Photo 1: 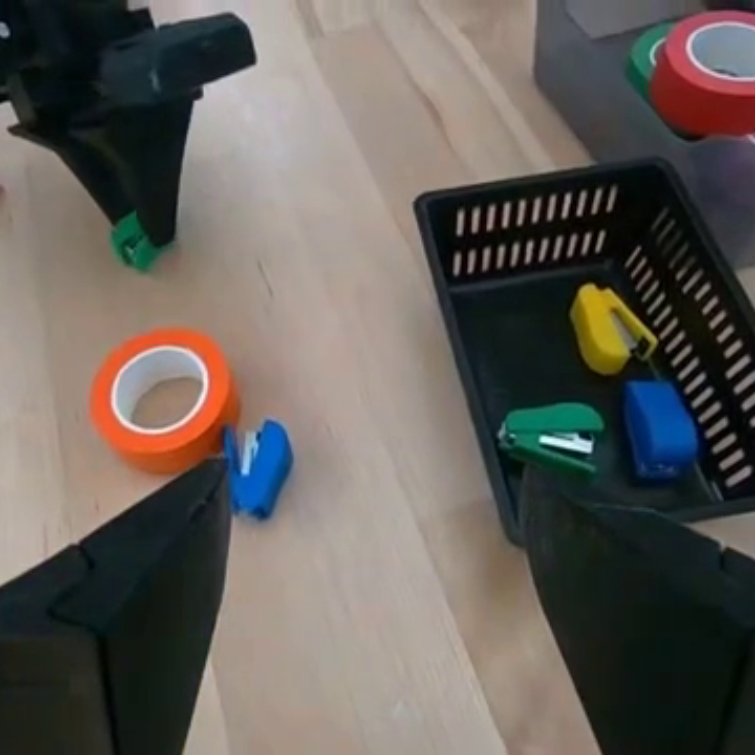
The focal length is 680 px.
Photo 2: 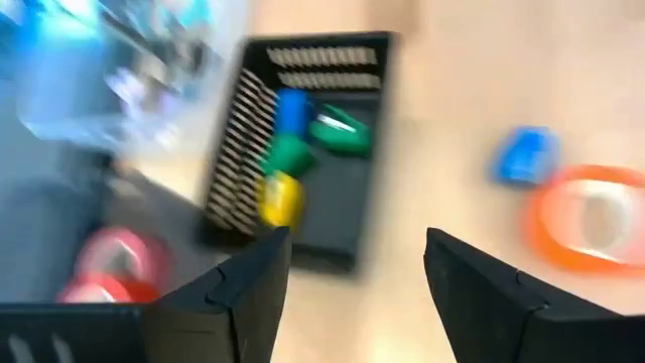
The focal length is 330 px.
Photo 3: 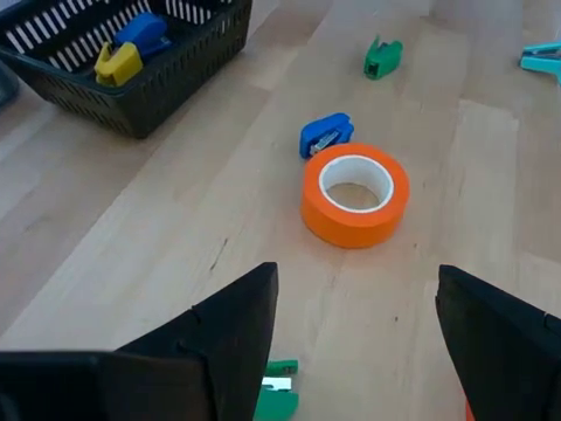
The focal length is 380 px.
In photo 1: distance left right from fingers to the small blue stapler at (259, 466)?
Should be 35 millimetres to the left.

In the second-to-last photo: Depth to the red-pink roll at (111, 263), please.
The depth is 250 millimetres.

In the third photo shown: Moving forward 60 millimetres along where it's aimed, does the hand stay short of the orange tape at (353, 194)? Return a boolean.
true

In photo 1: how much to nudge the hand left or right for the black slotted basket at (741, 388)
About 148 millimetres to the right.

